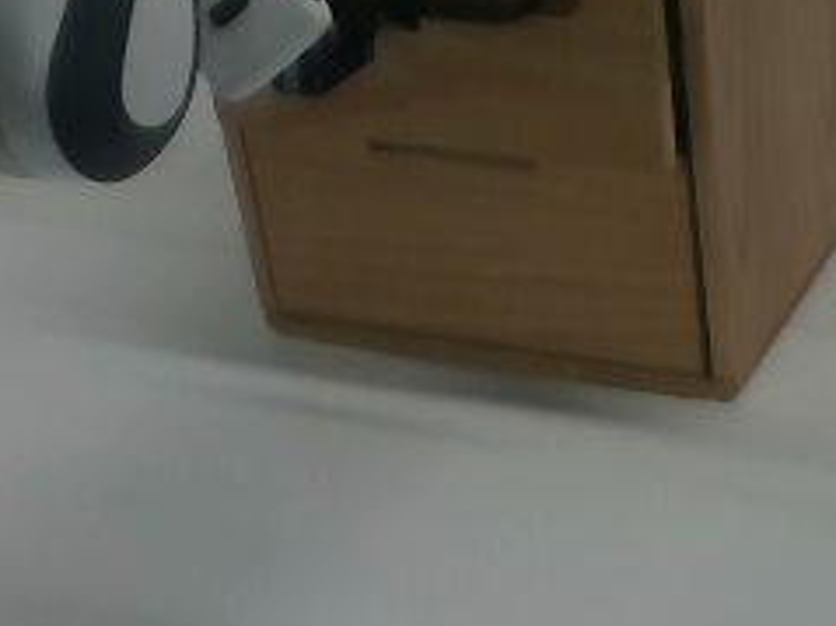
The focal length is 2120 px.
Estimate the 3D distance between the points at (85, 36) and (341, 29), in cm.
27.6
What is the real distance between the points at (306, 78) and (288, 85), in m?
0.01
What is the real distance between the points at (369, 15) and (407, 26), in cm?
4.1
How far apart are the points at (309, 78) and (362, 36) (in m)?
0.06
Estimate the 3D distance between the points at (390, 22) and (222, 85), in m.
0.19
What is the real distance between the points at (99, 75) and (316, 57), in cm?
23.4
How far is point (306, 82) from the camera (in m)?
1.09
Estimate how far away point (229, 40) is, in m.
0.97
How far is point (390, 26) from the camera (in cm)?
115.1
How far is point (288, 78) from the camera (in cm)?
109.2
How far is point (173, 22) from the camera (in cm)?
90.3
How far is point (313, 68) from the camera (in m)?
1.09
